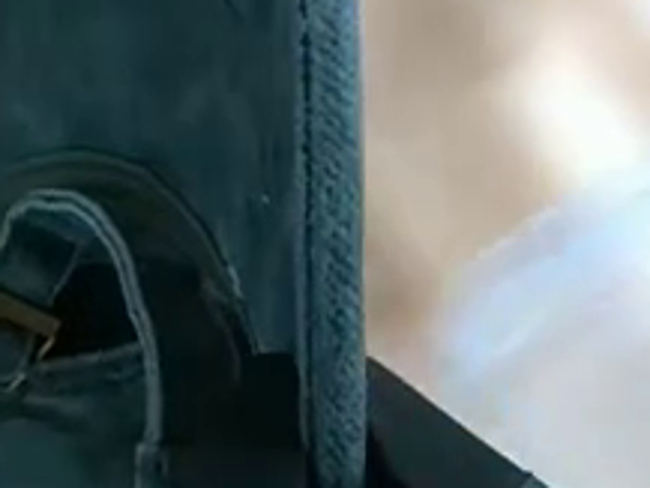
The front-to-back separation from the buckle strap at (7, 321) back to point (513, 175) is 301 mm.
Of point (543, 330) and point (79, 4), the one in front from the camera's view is point (79, 4).
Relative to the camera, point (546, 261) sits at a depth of 448 mm.
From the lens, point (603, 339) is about 439 mm away.
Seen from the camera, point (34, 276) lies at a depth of 158 mm.
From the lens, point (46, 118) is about 170 mm away.
